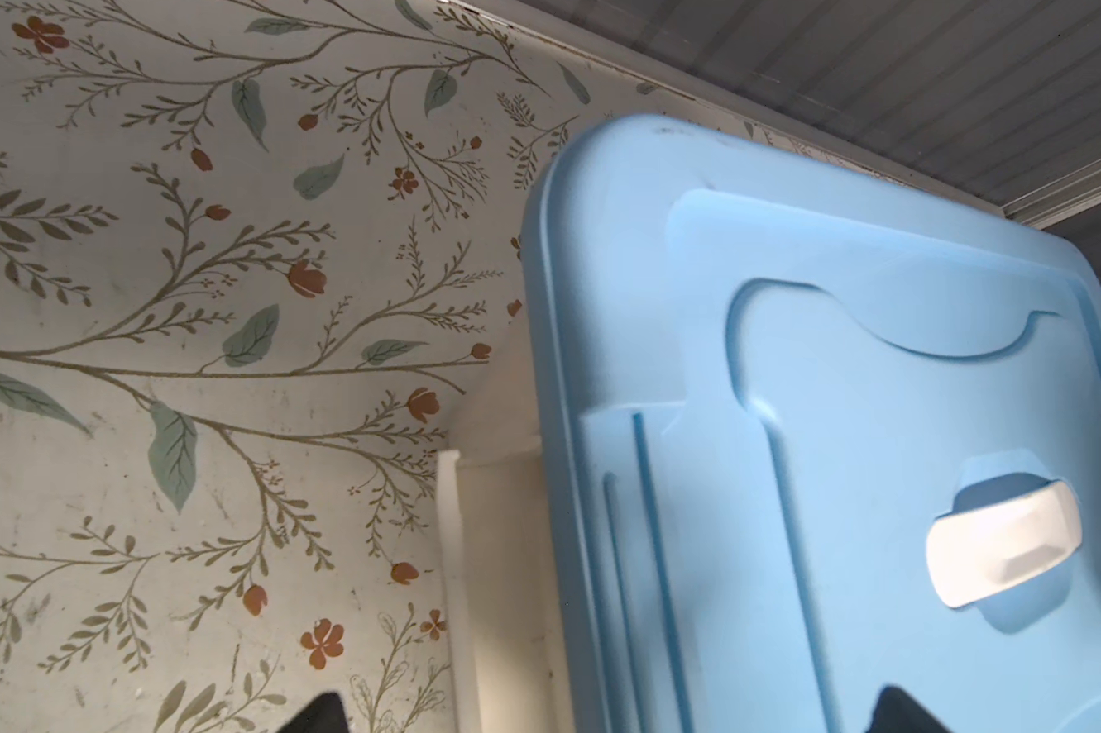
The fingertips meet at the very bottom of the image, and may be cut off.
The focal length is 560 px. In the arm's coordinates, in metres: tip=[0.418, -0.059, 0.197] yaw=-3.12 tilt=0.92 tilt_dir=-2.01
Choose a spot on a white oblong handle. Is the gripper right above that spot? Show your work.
White oblong handle: at (995, 546)
Going straight down, the gripper lands at: (589, 722)
Offset right in the picture ≈ 0.151 m
Offset up in the picture ≈ 0.034 m
Picture right, in the arm's axes = (cos(yaw), sin(yaw)) = (cos(-3.12), sin(-3.12)) = (-1.000, -0.022)
Picture up, in the arm's axes = (-sin(yaw), cos(yaw)) = (0.022, -1.000)
Move = offset right * picture right + offset up * picture up = 0.151 * (-1.000, -0.022) + 0.034 * (0.022, -1.000) = (-0.150, -0.037) m
Target = tip + move = (0.418, -0.059) + (-0.150, -0.037) = (0.268, -0.096) m
Distance to move = sqrt((-0.150)^2 + (-0.037)^2) = 0.154 m
Lined up (within 0.02 m)? 0.154 >= 0.02, so no
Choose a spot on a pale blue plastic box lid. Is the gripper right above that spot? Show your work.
Pale blue plastic box lid: at (818, 347)
Going straight down, the gripper lands at: (589, 722)
Offset right in the picture ≈ 0.072 m
Offset up in the picture ≈ 0.082 m
Picture right, in the arm's axes = (cos(yaw), sin(yaw)) = (cos(-3.12), sin(-3.12)) = (-1.000, -0.022)
Picture up, in the arm's axes = (-sin(yaw), cos(yaw)) = (0.022, -1.000)
Move = offset right * picture right + offset up * picture up = 0.072 * (-1.000, -0.022) + 0.082 * (0.022, -1.000) = (-0.070, -0.084) m
Target = tip + move = (0.418, -0.059) + (-0.070, -0.084) = (0.348, -0.143) m
Distance to move = sqrt((-0.070)^2 + (-0.084)^2) = 0.109 m
Lined up (within 0.02 m)? 0.109 >= 0.02, so no
